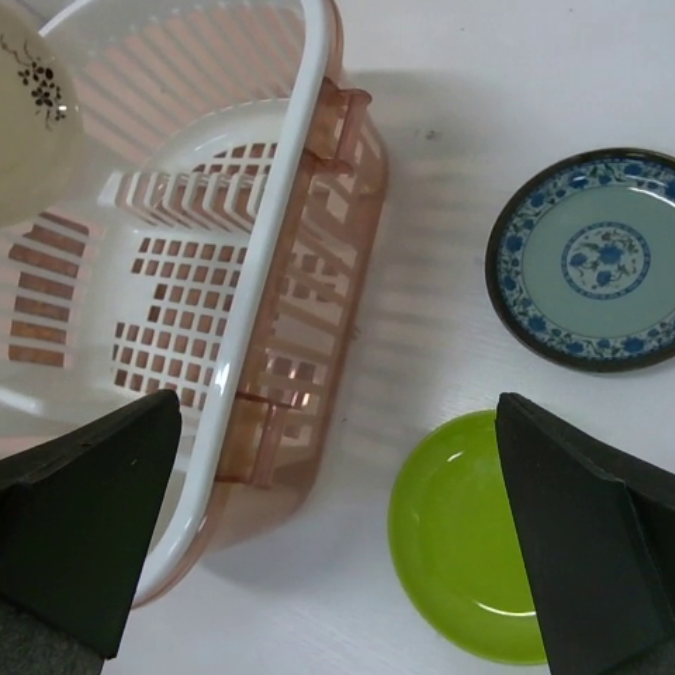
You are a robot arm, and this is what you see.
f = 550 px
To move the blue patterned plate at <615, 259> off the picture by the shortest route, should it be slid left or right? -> Right.
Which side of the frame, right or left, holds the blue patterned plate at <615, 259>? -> Right.
